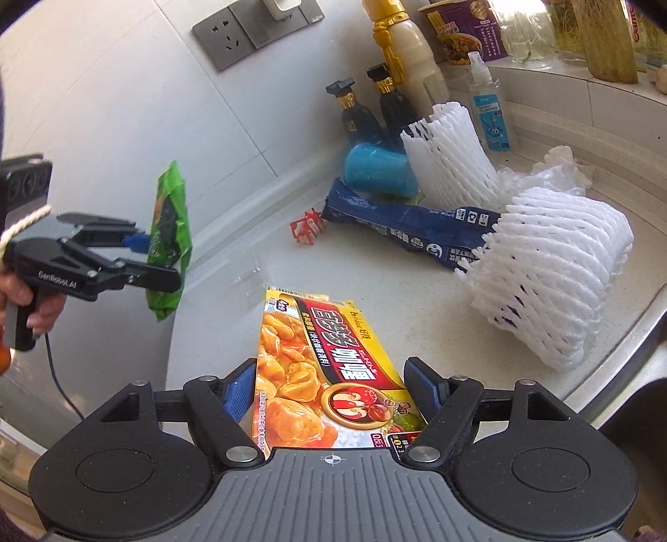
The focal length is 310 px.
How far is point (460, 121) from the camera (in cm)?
23.4
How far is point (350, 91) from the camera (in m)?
0.362
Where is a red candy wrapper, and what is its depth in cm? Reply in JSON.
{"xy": [309, 225], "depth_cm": 38.9}
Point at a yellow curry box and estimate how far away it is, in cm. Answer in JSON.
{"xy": [317, 355], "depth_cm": 14.7}
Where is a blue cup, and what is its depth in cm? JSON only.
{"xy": [375, 173], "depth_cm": 34.8}
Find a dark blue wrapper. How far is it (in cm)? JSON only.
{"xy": [409, 229], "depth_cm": 27.5}
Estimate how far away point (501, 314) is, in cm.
18.7
